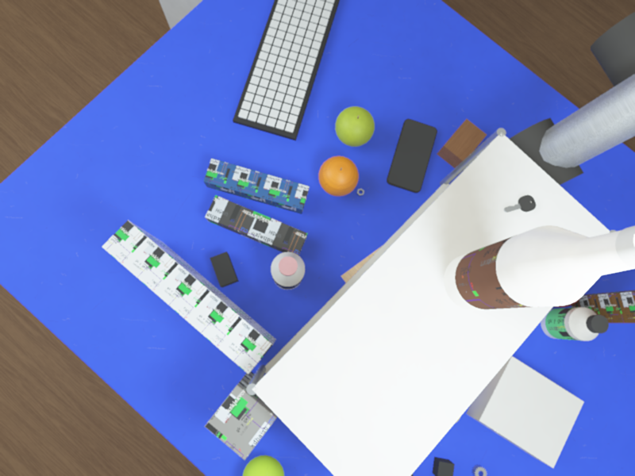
| point (x=330, y=169) camera distance | 79 cm. |
| the block at (x=224, y=269)/the box at (x=241, y=419) farther from lens | The block. |
| distant one of point (x=260, y=449), the key at (x=522, y=205) | Point (x=260, y=449). |
| spatial distance the box at (x=241, y=419) to the key at (x=522, y=205) | 49 cm. |
